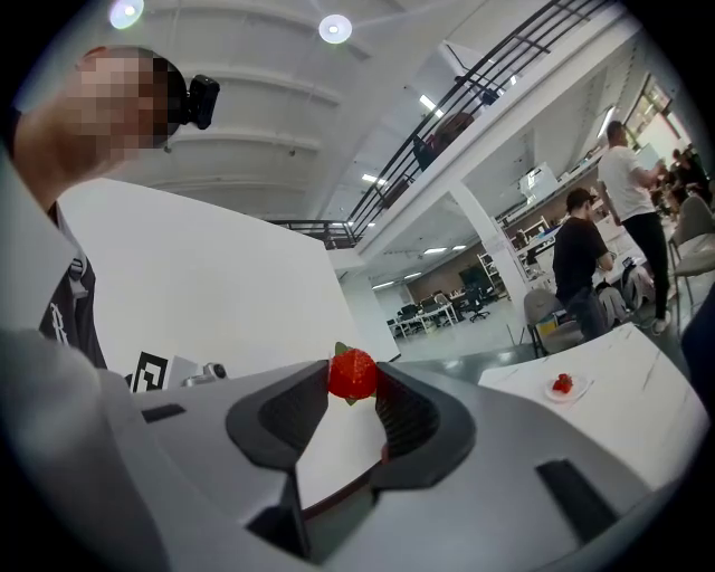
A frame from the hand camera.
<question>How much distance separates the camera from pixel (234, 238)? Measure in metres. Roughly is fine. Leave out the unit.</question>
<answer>0.95</answer>
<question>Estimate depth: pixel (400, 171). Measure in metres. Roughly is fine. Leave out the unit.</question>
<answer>2.87</answer>
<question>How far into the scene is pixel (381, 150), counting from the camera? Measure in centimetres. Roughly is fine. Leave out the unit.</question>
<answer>357</answer>
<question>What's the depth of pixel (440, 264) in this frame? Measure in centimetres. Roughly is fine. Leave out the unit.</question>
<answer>591</answer>
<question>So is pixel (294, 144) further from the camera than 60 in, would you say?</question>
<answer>yep</answer>
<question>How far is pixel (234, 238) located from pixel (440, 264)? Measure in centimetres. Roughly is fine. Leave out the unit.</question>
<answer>634</answer>
